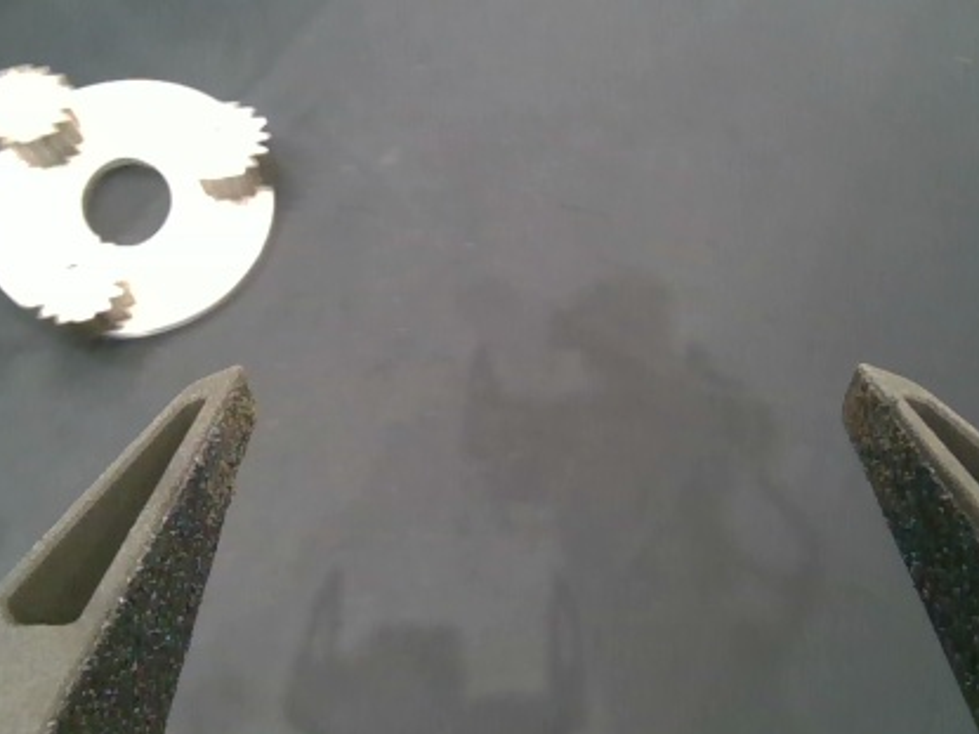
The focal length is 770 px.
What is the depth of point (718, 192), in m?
0.411
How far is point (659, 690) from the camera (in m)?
0.351
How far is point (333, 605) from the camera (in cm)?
34.9
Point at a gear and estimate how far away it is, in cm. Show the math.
Pixel: (24, 97)
Opposite edges: (14, 67), (34, 166)
Size in the image = √((34 - 14)² + (166 - 67)²) = 101 px
True size ≈ 4.8 cm
Depth = focal length × true size / size in the image = 770 × 4.8 / 101 = 36.6 cm
